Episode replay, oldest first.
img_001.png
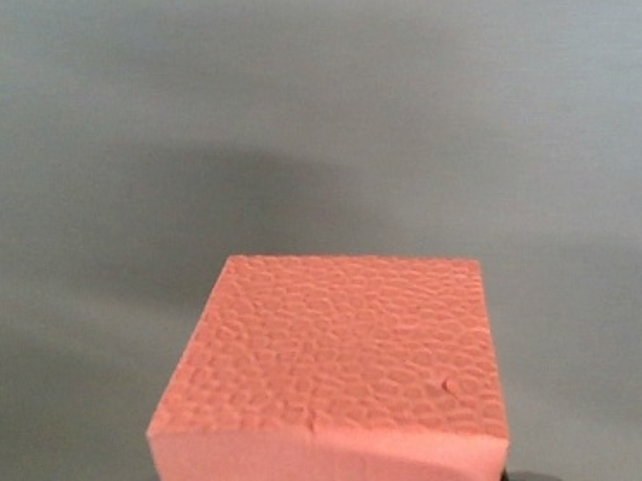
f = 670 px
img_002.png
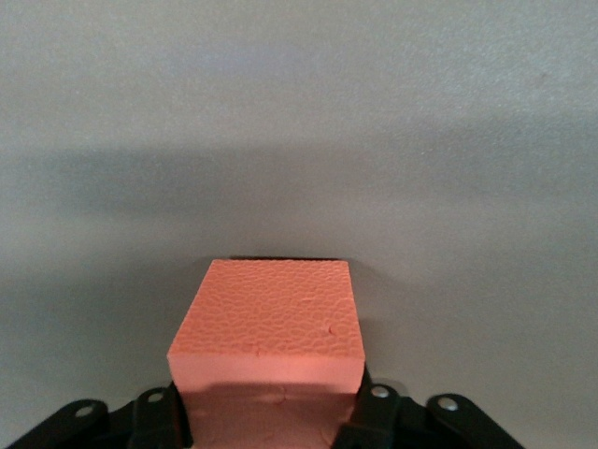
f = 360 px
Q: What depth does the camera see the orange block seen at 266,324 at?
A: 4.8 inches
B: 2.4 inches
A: A
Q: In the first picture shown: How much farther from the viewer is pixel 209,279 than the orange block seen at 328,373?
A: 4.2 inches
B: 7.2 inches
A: B
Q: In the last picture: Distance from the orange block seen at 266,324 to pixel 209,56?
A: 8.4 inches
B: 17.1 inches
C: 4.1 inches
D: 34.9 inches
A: C
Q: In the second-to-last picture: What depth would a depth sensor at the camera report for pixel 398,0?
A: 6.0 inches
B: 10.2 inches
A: B
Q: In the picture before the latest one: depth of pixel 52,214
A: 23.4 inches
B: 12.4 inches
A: B
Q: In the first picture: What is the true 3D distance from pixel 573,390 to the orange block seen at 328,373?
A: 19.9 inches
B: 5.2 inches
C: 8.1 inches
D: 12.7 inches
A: C
